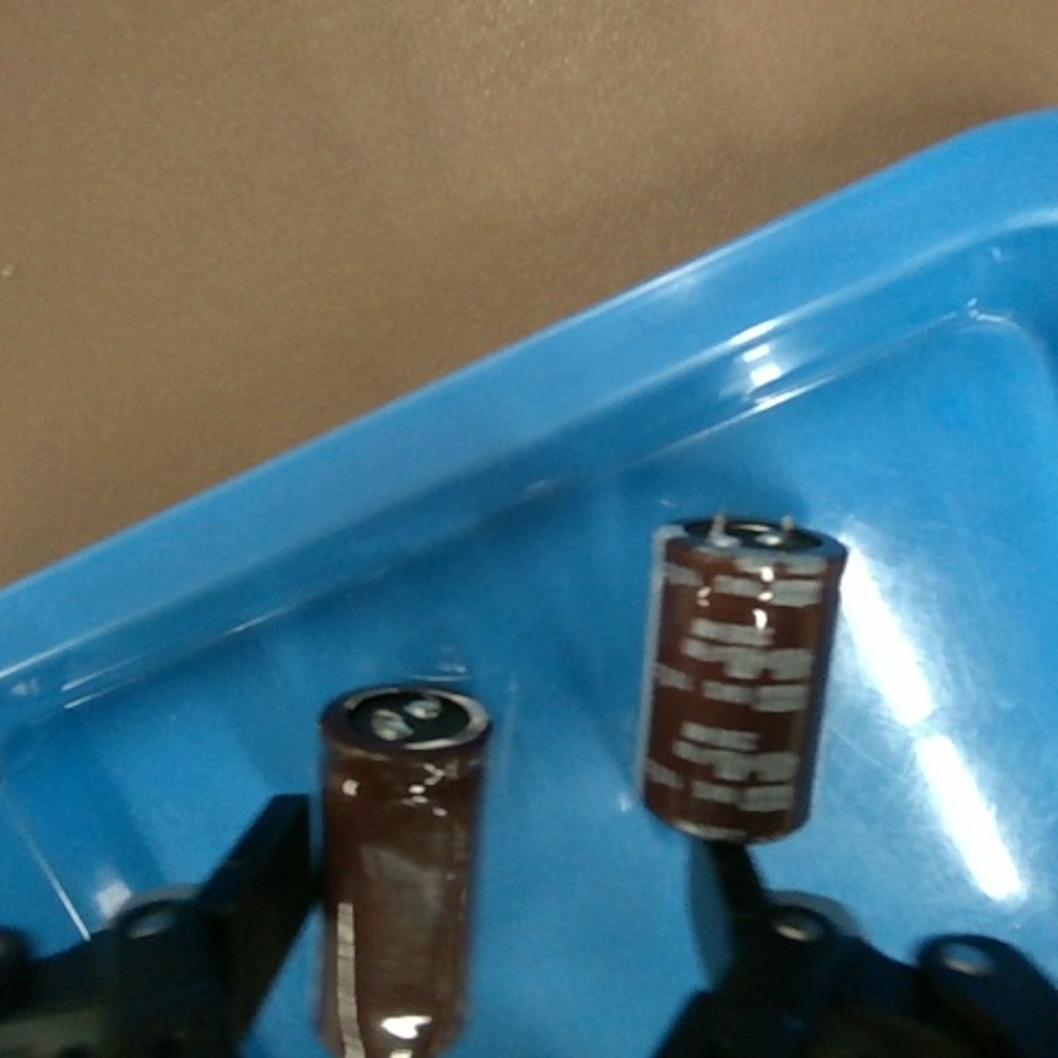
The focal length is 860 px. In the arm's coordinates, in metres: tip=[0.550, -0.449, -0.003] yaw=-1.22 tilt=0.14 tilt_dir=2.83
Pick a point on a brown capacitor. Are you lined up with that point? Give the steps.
Brown capacitor: pixel (402, 851)
Going straight down, the gripper lands at: (500, 861)
Offset right in the picture ≈ -0.010 m
Offset up in the picture ≈ 0.021 m
Picture right, in the arm's axes = (cos(yaw), sin(yaw)) = (cos(-1.22), sin(-1.22)) = (0.344, -0.939)
Picture up, in the arm's axes = (-sin(yaw), cos(yaw)) = (0.939, 0.344)
Move = offset right * picture right + offset up * picture up = -0.010 * (0.344, -0.939) + 0.021 * (0.939, 0.344) = (0.016, 0.017) m
Goal = tip + move = (0.550, -0.449) + (0.016, 0.017) = (0.566, -0.432) m
Distance to move = sqrt(0.016^2 + 0.017^2) = 0.023 m
Lined up (within 0.02 m)? 0.023 >= 0.02, so no
